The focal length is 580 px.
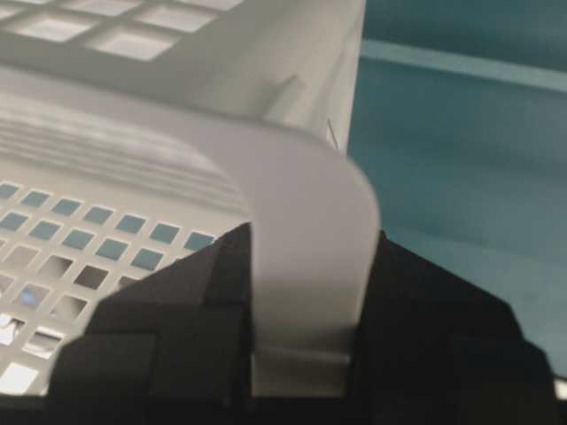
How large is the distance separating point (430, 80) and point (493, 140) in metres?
0.06

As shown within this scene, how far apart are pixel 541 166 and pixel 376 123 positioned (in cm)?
12.2

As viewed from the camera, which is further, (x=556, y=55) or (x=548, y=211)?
(x=548, y=211)

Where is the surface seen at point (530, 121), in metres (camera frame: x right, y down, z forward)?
(0.171, -0.069, 0.390)

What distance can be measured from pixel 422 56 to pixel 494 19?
51mm

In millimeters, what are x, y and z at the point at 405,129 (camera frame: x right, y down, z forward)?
(93, -69, 425)

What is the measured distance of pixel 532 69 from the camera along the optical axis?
0.37m

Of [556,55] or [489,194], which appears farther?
[489,194]

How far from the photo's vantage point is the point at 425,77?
1.303 ft

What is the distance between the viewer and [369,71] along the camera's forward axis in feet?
1.34

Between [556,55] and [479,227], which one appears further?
[479,227]

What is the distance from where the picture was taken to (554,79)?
36.7 cm

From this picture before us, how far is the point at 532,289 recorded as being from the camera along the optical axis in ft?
1.55

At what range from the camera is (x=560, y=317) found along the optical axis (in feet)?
1.58

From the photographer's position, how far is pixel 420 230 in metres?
0.47

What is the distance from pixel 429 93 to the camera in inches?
15.86

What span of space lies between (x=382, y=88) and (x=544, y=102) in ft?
0.36

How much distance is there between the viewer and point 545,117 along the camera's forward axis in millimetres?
385

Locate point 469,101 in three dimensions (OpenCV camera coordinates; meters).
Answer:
(0.131, -0.084, 0.396)

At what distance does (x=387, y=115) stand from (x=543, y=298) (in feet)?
0.68

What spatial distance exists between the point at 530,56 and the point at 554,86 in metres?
0.03
